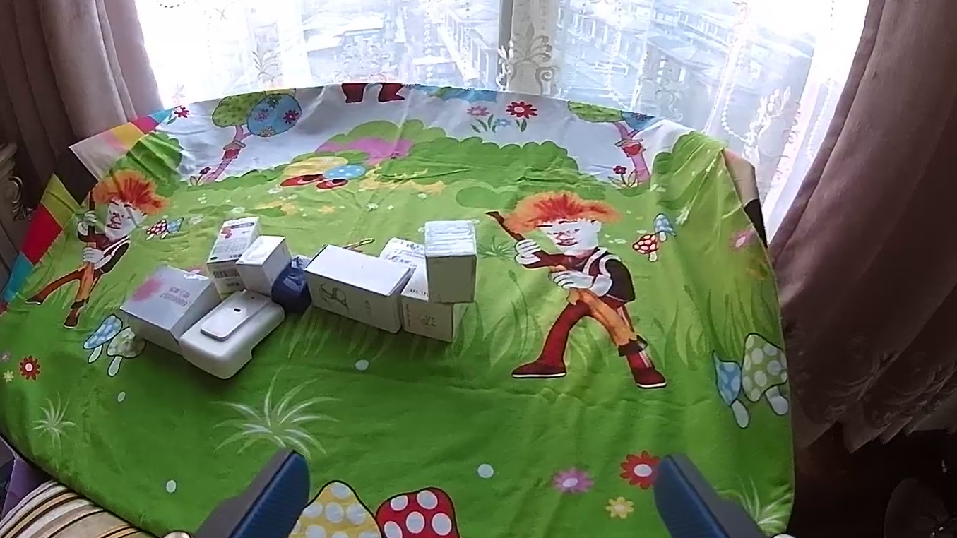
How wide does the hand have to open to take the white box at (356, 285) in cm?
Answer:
To fit around the white box at (356, 285), the fingers should spread 5.1 cm.
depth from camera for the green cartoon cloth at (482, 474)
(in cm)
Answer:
Seen from the camera, the green cartoon cloth at (482, 474) lies at a depth of 26.6 cm.
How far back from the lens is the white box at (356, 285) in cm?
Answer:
The distance from the camera to the white box at (356, 285) is 31.3 cm.
